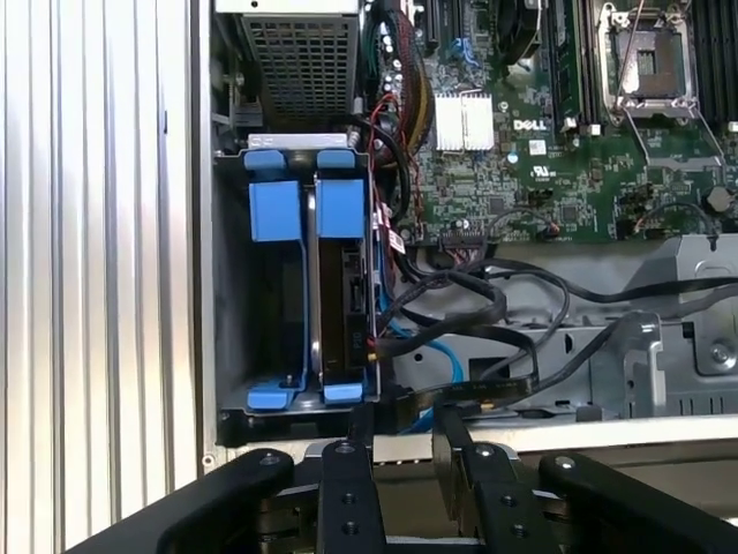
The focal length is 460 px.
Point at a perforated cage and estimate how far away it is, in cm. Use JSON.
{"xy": [306, 54], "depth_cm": 23.2}
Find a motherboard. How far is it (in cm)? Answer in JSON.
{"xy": [578, 156], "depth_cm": 35.8}
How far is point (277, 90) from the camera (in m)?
0.264
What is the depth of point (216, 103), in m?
0.204
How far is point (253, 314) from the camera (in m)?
0.286
